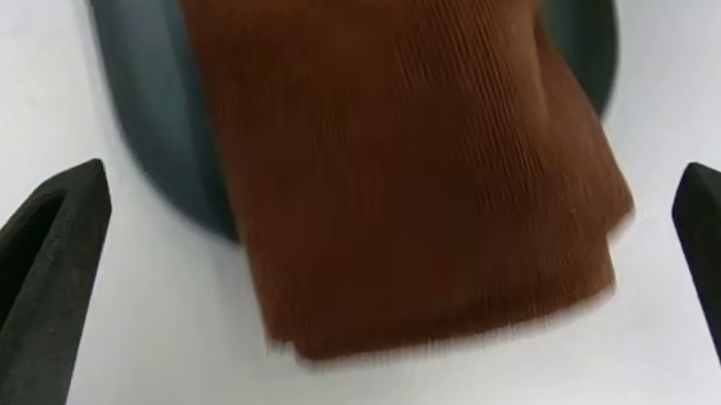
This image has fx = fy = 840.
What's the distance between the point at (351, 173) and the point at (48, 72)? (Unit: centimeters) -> 9.4
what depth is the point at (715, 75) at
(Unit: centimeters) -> 27.4
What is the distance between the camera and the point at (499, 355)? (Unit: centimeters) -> 25.4
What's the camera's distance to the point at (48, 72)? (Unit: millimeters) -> 215
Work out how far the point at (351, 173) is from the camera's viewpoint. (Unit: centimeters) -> 17.3
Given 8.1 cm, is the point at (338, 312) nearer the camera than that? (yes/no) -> No.
